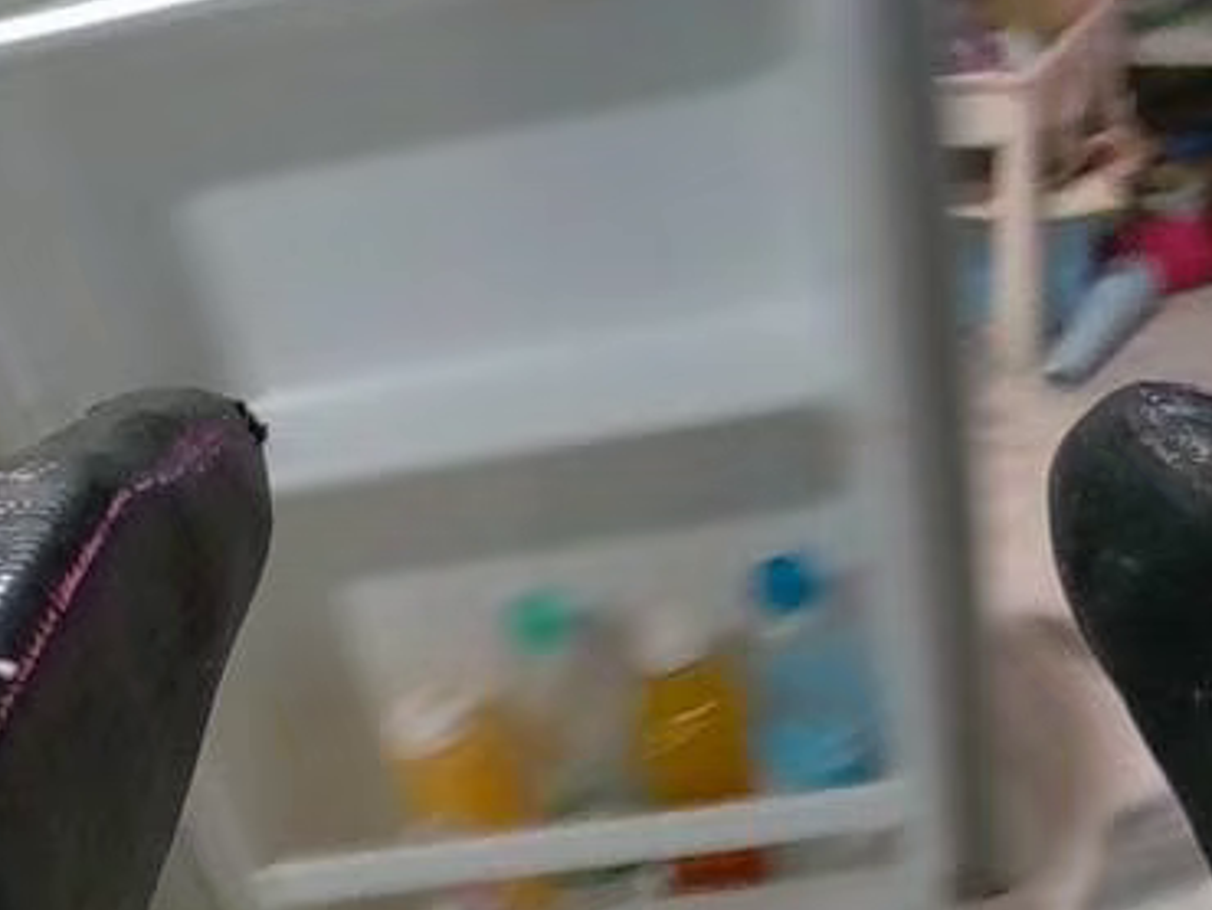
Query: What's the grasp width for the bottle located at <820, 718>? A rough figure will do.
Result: Around 5 cm.
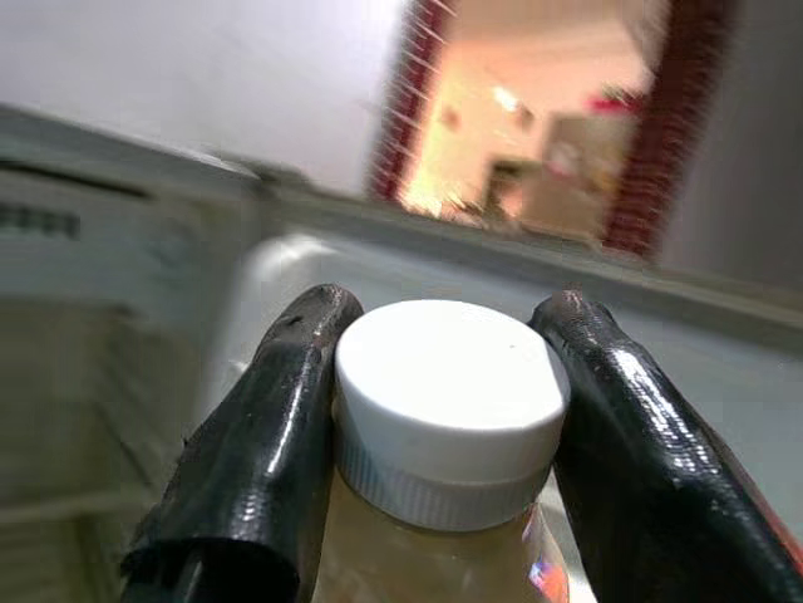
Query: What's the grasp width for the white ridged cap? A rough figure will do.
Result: Around 3 cm.
